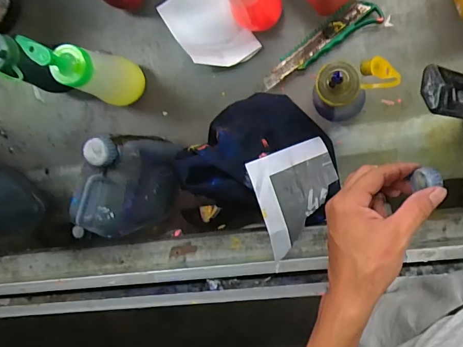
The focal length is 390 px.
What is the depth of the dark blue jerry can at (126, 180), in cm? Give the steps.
Edges: (73, 192), (177, 192)
Real size ≈ 12.1 cm
Size in pixels = 177 − 73 = 104 px
Distance = focal length × real size ÷ size in pixels = 390 × 12.1 ÷ 104 = 45.4 cm
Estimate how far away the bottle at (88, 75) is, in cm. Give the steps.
Edges: (20, 48), (145, 79)
Real size ≈ 15.6 cm
Size in pixels = √((145 − 20)² + (79 − 48)²) = 129 px
Distance = focal length × real size ÷ size in pixels = 390 × 15.6 ÷ 129 = 47.2 cm
